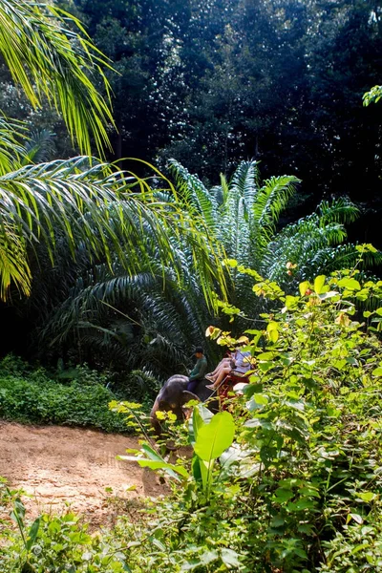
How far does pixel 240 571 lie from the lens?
2.12 metres

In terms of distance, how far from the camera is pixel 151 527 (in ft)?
8.78

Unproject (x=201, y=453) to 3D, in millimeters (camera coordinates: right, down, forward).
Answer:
(41, 618, 2215)

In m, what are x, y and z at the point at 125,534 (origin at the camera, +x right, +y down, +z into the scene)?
(-0.34, 1.30, 3.13)

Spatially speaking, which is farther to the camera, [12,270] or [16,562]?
[12,270]

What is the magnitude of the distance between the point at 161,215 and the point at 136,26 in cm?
1946

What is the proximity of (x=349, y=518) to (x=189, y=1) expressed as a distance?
22072mm

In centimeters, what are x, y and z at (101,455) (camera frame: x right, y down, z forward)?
(-115, 217, 767)

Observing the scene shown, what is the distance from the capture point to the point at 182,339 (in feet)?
36.1

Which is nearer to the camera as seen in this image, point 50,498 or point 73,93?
point 73,93

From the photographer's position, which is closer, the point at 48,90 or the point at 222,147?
the point at 48,90

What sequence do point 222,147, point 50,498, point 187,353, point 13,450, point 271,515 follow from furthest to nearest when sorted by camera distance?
point 222,147 → point 187,353 → point 13,450 → point 50,498 → point 271,515

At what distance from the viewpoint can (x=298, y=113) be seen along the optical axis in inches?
806

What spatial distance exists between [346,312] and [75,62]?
104 inches

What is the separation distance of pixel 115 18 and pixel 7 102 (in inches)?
282

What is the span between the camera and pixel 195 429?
2.38m

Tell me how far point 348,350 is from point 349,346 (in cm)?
13

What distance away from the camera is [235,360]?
7336 millimetres

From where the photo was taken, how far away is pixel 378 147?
20.1 meters

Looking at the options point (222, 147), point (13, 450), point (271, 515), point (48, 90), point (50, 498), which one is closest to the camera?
point (271, 515)

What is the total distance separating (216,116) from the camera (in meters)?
19.8

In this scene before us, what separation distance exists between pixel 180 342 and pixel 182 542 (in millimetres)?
8685

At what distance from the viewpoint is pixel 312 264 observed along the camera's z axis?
36.7 ft
